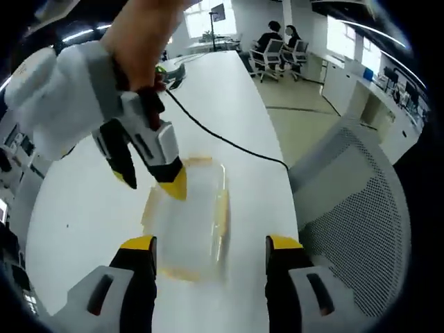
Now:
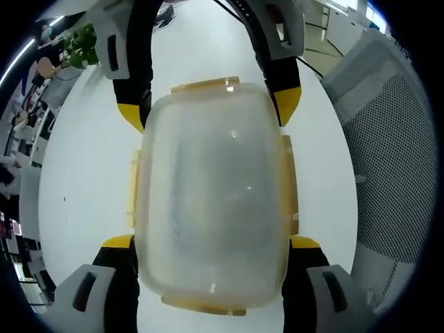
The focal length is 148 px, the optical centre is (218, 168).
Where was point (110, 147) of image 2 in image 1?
[117, 203]
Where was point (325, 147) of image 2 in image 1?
[275, 231]
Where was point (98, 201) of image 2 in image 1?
[102, 240]
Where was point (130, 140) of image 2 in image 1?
[133, 204]
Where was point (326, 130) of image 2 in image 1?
[280, 217]
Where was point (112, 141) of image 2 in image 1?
[118, 198]
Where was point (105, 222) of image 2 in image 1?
[106, 257]
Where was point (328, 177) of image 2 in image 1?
hidden
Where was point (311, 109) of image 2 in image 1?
[271, 200]
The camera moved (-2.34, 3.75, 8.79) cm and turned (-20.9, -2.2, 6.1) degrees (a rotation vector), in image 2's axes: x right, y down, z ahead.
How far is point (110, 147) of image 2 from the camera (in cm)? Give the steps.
In image 1: (117, 203)
Lens distortion: too large to triangulate
Estimated depth ≈ 21.6 cm
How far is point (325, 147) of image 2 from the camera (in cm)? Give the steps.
In image 1: (275, 231)
Lens distortion: too large to triangulate
Estimated depth ≈ 15.1 cm
